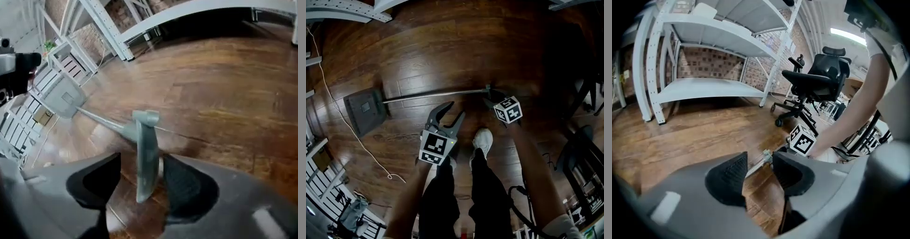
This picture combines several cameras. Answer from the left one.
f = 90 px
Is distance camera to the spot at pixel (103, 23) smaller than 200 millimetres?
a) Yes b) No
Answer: b
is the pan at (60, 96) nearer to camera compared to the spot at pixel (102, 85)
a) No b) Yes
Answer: b
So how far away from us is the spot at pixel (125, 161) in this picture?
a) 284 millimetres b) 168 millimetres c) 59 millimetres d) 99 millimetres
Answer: b
